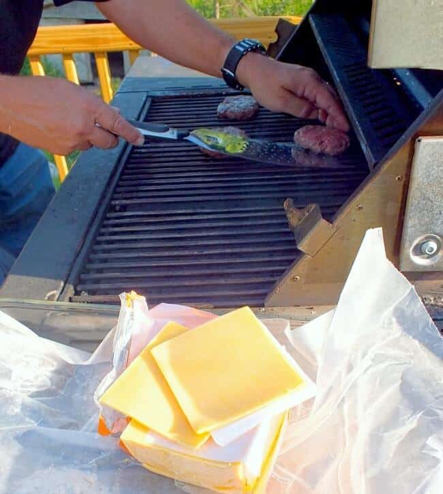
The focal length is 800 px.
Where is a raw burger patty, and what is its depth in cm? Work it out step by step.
Location: (322, 139)
Edge pixels: (294, 135), (349, 143)
Size in the image = sqrt((349 - 294)**2 + (143 - 135)**2) = 56 px
Real size ~ 7.6 cm
Distance = focal length * real size / size in the image = 800 * 7.6 / 56 = 108.6 cm
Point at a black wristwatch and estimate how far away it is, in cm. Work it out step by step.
Location: (236, 59)
Edge pixels: (225, 82), (251, 39)
Size in the image = sqrt((251 - 225)**2 + (82 - 39)**2) = 50 px
Real size ~ 7.4 cm
Distance = focal length * real size / size in the image = 800 * 7.4 / 50 = 118.4 cm
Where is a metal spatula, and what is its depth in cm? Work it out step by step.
Location: (238, 144)
Edge pixels: (130, 122), (337, 165)
Size in the image = sqrt((337 - 130)**2 + (165 - 122)**2) = 211 px
Real size ~ 28.9 cm
Distance = focal length * real size / size in the image = 800 * 28.9 / 211 = 109.6 cm
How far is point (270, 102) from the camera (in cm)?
117.3
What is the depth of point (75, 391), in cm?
76.6
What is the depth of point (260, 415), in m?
0.687
